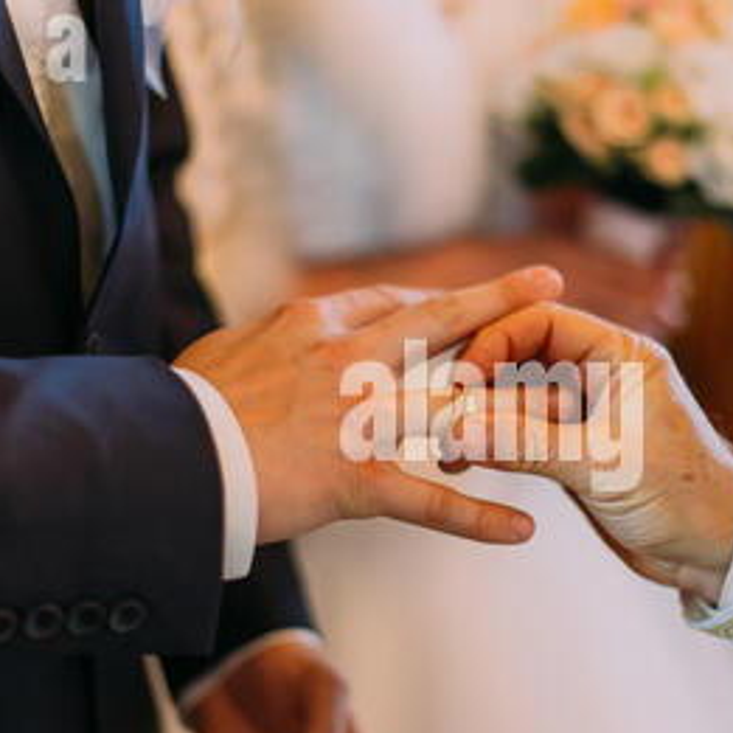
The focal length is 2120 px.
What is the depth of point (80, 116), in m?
1.06
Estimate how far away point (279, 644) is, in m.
1.23
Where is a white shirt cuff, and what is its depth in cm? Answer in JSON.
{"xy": [231, 476], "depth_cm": 94.2}
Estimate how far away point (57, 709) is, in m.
1.12
